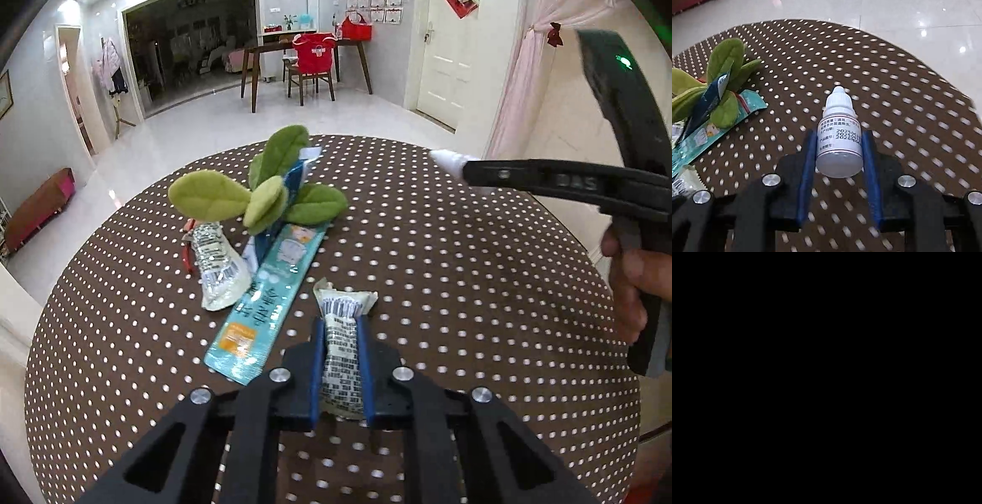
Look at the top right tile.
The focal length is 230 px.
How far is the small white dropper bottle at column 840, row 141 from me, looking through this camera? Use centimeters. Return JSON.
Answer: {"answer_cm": 10.8}
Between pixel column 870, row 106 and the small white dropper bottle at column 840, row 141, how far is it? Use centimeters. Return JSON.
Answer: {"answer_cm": 6.9}
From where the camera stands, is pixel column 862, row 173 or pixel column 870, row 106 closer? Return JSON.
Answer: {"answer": "pixel column 862, row 173"}
